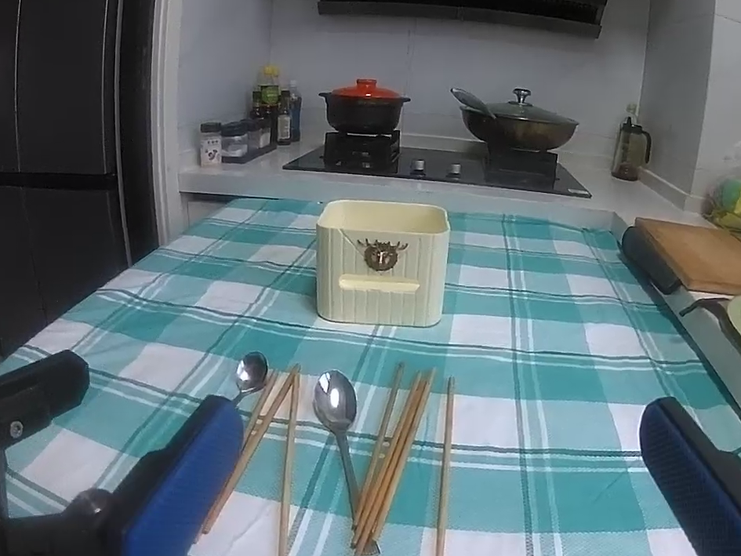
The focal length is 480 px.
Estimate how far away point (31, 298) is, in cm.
113.2
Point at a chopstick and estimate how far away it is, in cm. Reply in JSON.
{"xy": [441, 532], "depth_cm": 30.8}
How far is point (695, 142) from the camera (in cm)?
103.8
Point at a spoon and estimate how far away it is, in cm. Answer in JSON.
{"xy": [332, 394], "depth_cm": 42.1}
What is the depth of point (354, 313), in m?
0.583
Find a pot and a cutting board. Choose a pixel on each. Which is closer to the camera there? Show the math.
Pot: pixel (506, 125), depth ≈ 113.0 cm
Cutting board: pixel (711, 259), depth ≈ 68.7 cm
Comparison: 68.7 < 113.0
Closer: cutting board
